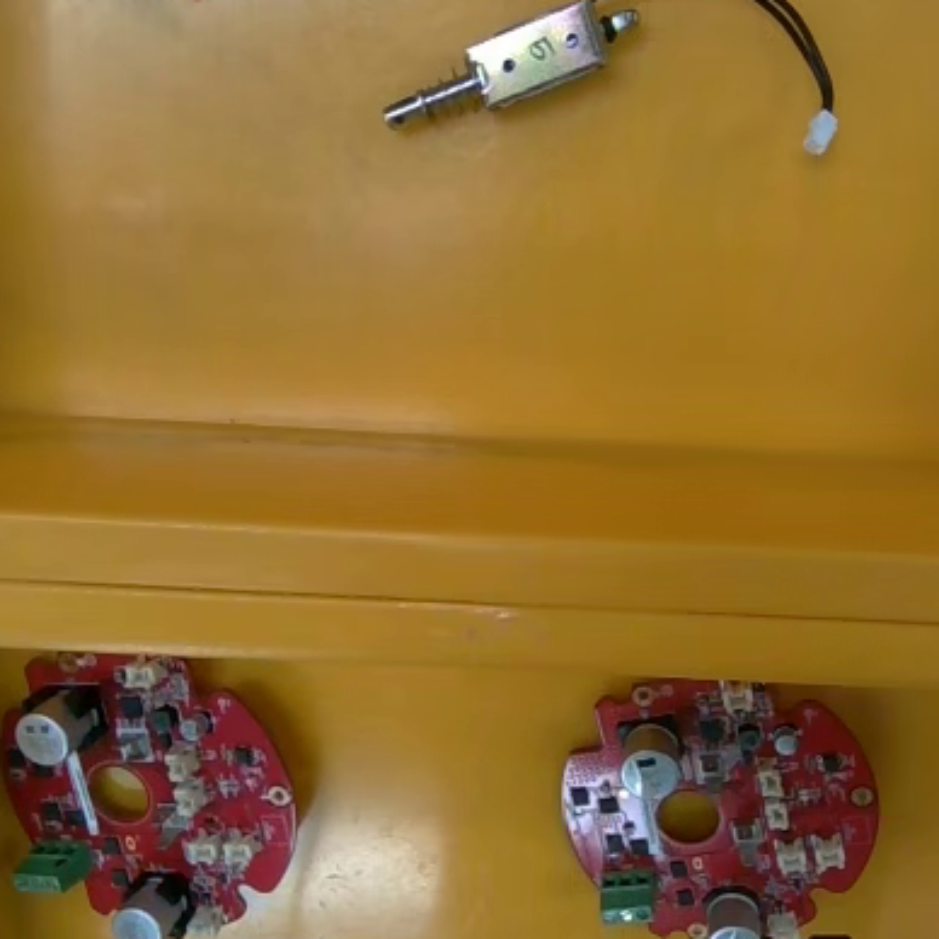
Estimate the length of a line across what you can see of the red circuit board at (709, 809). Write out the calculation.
Physical size ≈ 9.1 cm
Edge pixels: (565, 809), (877, 809)
Size in pixels = 877 − 565 = 312 px
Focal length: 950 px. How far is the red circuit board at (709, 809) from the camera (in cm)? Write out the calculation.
Distance = focal length × physical size ÷ size in pixels = 950 × 9.1 ÷ 312 = 27.7 cm
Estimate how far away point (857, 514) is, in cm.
22.0
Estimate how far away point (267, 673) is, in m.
0.273
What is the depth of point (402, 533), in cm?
19.5
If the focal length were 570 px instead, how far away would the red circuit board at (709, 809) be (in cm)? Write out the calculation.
Distance = focal length × physical size ÷ size in pixels = 570 × 9.1 ÷ 312 = 16.6 cm
